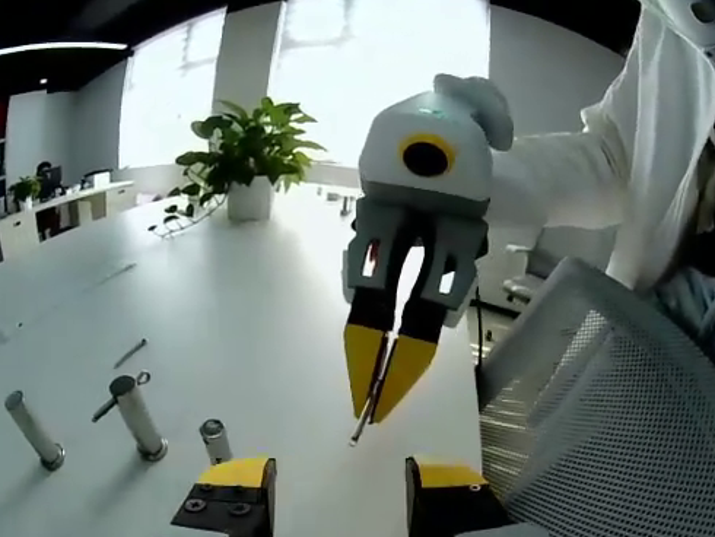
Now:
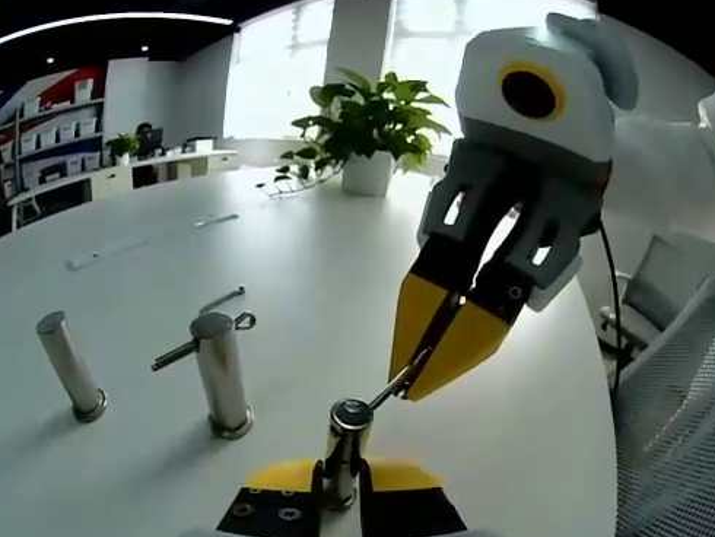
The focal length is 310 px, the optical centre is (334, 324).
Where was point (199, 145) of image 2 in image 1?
[96, 179]
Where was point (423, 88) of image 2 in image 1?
[296, 109]
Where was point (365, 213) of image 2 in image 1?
[252, 238]
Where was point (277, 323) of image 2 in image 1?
[175, 365]
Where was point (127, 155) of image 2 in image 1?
[30, 198]
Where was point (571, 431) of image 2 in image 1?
[429, 410]
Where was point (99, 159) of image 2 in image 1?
[4, 205]
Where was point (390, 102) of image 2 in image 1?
[266, 126]
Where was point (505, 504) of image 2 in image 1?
[364, 476]
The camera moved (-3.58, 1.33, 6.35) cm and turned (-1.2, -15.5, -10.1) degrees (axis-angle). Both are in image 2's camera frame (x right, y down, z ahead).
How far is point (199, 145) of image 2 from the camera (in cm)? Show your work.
Same point in image 1: (96, 179)
Lens distortion: too large to triangulate
Depth ≈ 297.6 cm
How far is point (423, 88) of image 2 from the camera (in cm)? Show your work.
Same point in image 1: (296, 109)
Lens distortion: too large to triangulate
Depth ≈ 57.3 cm
